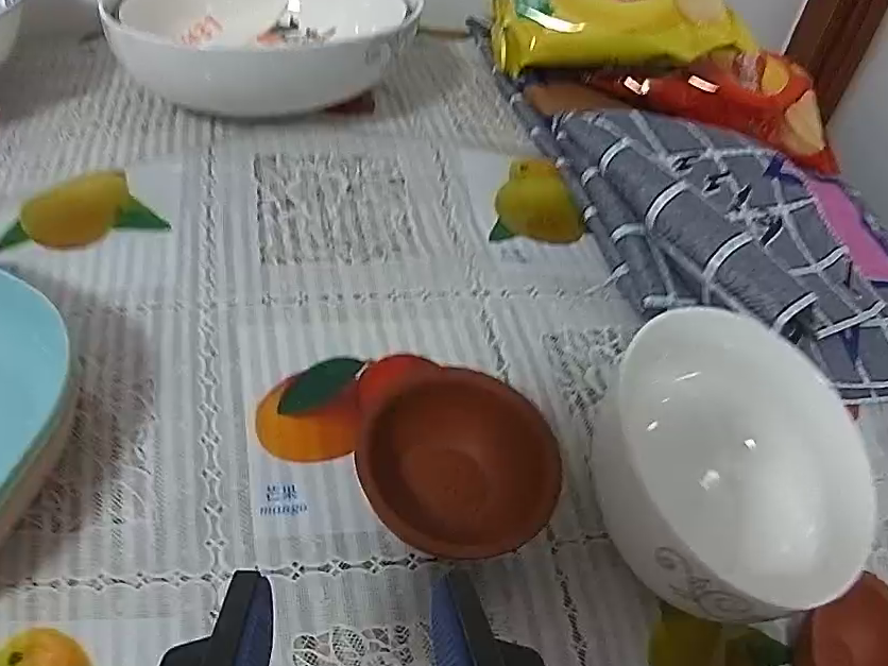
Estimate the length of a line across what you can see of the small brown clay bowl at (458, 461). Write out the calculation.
Physical size ≈ 6.9 cm
Edges: (396, 390), (524, 542)
Size in pixels = √((524 − 396)² + (542 − 390)²) = 199 px
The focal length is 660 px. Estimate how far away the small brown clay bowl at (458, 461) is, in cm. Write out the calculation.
Depth = focal length × physical size / size in pixels = 660 × 6.9 / 199 = 22.9 cm
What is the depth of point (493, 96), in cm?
40.2
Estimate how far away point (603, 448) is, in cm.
21.0
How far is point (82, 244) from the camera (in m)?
0.287
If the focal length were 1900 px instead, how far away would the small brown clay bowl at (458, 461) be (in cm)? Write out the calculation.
Depth = focal length × physical size / size in pixels = 1900 × 6.9 / 199 = 65.9 cm
